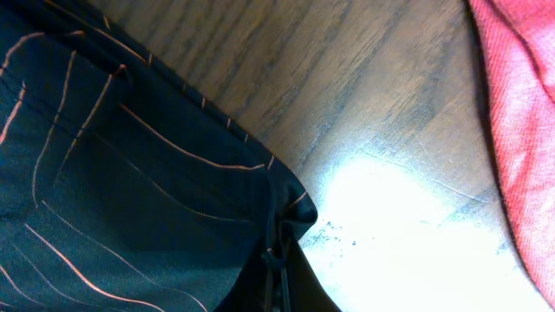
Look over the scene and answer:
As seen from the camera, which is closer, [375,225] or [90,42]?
[90,42]

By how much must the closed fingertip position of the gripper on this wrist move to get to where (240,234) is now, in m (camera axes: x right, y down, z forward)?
(-0.011, -0.008, 0.001)

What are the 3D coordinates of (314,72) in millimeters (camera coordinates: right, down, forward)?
(11, -24, 81)

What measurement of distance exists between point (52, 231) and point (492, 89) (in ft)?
0.487

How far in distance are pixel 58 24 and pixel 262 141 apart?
0.211 feet

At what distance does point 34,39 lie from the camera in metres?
0.076

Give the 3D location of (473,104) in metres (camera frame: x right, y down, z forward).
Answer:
(0.061, -0.015, 0.085)

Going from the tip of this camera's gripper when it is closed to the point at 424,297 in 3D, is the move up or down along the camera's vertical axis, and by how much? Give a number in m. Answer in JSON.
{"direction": "down", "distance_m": 0.021}

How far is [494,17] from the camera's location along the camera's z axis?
0.232 ft

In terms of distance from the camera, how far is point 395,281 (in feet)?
0.345

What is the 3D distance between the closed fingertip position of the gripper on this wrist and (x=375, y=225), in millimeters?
36

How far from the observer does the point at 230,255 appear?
98 mm

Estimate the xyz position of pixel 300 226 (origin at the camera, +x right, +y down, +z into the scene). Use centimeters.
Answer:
(0.9, 2.4, 9.6)

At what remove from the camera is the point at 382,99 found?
0.275ft

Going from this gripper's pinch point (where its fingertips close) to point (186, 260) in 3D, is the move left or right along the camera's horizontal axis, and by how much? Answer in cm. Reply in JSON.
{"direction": "left", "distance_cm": 3.1}

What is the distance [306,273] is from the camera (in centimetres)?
6.7

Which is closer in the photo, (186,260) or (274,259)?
(274,259)

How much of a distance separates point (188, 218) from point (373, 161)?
2.53 inches

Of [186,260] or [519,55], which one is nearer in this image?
[519,55]

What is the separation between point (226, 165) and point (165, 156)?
1.9 centimetres

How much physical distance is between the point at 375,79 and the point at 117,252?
0.105 metres

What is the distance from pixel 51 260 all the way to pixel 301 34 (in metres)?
0.117

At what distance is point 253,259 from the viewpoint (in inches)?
2.92

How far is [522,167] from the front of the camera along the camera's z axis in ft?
0.282

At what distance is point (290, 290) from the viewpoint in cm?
6.0
